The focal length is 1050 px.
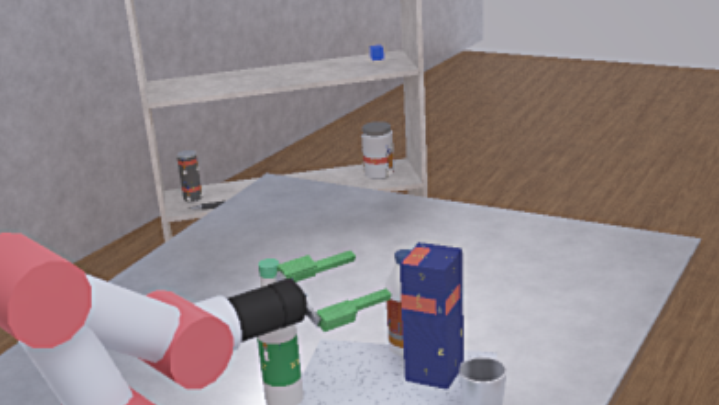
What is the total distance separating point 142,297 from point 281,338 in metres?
0.331

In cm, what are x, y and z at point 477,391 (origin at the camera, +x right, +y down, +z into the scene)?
(16.0, 25.6, 141.3)

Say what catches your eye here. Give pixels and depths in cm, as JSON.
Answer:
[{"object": "bottle", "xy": [279, 356], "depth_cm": 151.1}, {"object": "cup", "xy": [483, 394], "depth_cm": 141.4}, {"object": "box", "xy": [431, 314], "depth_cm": 152.6}]

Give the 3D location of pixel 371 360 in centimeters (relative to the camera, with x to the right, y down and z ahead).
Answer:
(1.9, 25.1, 165.9)

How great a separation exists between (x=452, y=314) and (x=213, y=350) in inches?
16.23

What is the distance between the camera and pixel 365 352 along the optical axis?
168.0cm

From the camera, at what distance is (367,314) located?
179.4 cm

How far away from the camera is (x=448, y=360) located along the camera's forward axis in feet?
5.095

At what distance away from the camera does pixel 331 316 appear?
1369mm

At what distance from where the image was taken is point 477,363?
1464mm

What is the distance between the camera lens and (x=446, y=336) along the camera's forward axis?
60.27 inches

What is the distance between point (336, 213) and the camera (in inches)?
85.99

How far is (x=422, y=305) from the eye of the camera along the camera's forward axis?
152.7 centimetres
